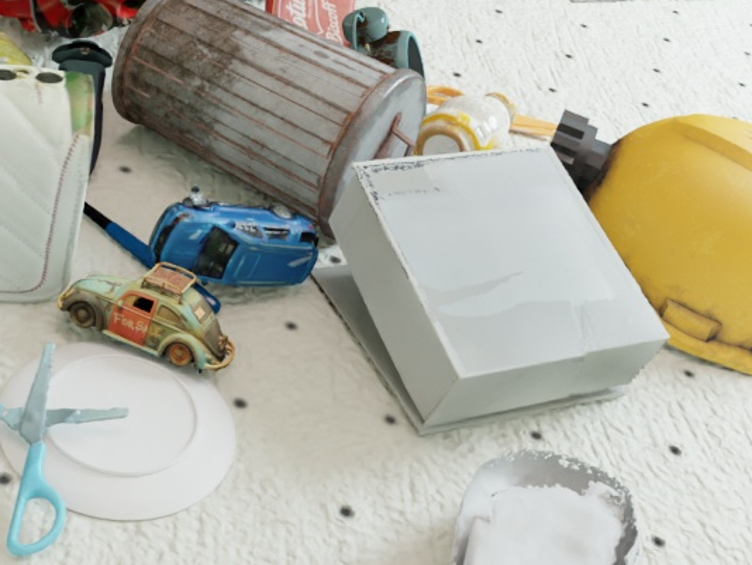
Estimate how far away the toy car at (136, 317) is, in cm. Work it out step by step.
Edges: (65, 290), (234, 358)
True span parallel to the image plane ≈ 11.1 cm
Apparent span = sqrt((234 - 65)^2 + (358 - 290)^2) = 182 px
Focal length ≈ 1290 px
Depth = focal length * true span / apparent span = 1290 * 11.1 / 182 = 78.7 cm
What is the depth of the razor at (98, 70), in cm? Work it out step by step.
Edges: (54, 48), (95, 167)
True span parallel to the image plane ≈ 9.4 cm
Apparent span = sqrt((95 - 54)^2 + (167 - 48)^2) = 126 px
Depth = focal length * true span / apparent span = 1290 * 9.4 / 126 = 96.2 cm
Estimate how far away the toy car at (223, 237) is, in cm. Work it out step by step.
Edges: (154, 226), (314, 266)
True span parallel to the image plane ≈ 10.7 cm
Apparent span = sqrt((314 - 154)^2 + (266 - 226)^2) = 165 px
Depth = focal length * true span / apparent span = 1290 * 10.7 / 165 = 83.7 cm
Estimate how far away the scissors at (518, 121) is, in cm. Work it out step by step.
Edges: (428, 87), (555, 129)
True span parallel to the image plane ≈ 11.5 cm
Apparent span = sqrt((555 - 428)^2 + (129 - 87)^2) = 134 px
Depth = focal length * true span / apparent span = 1290 * 11.5 / 134 = 110.7 cm
